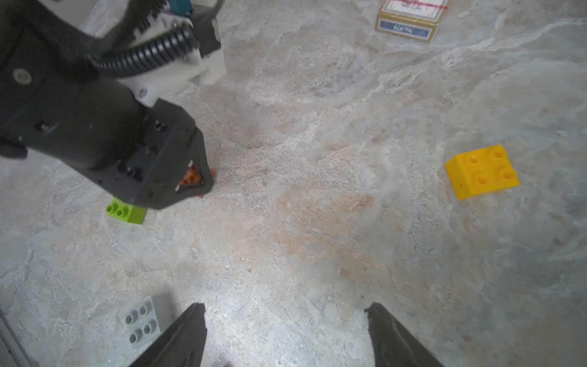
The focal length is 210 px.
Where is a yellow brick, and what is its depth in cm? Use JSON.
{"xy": [482, 172], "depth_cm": 15.9}
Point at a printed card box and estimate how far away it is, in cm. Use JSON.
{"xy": [410, 19], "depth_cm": 20.5}
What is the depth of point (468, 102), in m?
0.193
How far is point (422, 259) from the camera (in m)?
0.170
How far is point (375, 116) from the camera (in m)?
0.210
